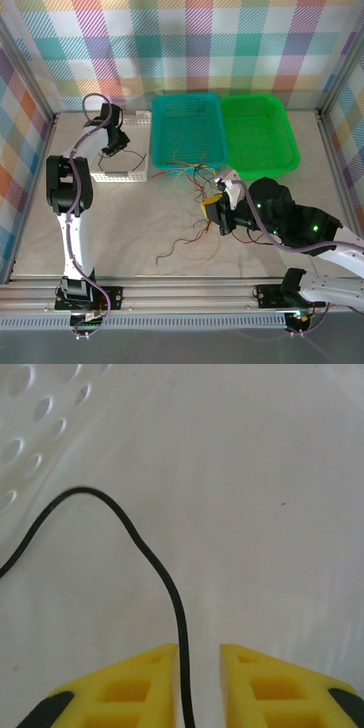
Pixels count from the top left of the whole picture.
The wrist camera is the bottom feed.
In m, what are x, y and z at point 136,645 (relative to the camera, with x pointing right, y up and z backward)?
(-0.020, -0.043, -0.130)

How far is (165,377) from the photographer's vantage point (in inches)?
4.94

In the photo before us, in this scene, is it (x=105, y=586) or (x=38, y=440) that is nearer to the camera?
(x=38, y=440)

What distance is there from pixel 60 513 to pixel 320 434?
123mm

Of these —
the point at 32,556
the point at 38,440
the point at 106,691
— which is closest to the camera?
the point at 106,691

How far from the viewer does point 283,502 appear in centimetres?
13.8

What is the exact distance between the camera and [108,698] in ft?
0.225

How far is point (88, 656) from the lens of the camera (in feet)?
0.415

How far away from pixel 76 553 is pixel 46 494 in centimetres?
2.5

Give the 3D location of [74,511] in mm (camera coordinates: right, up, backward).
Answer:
(-44, 14, -123)

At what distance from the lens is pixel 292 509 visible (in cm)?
13.8

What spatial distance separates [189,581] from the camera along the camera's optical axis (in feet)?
0.434

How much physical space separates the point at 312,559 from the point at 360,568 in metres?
0.027

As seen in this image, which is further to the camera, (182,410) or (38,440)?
(182,410)

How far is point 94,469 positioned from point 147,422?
1.18 inches

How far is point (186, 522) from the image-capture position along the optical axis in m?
0.131

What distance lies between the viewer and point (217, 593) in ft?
0.442
